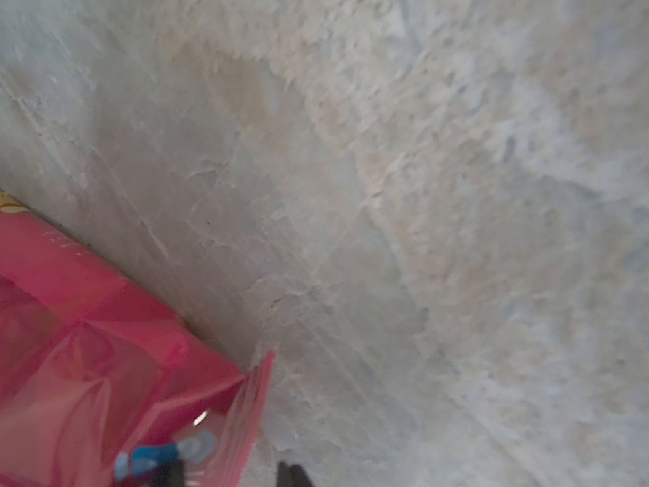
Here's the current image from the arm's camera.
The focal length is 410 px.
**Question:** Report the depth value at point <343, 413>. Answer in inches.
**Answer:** About 4.5 inches.

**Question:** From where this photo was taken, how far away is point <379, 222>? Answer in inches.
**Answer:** About 3.4 inches.

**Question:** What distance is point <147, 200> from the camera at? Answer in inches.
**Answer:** About 4.5 inches.

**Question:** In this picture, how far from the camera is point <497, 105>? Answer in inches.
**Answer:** About 2.8 inches.

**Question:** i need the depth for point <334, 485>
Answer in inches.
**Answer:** About 5.1 inches.

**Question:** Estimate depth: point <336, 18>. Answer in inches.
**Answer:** About 2.9 inches.

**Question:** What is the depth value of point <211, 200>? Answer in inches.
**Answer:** About 4.1 inches.

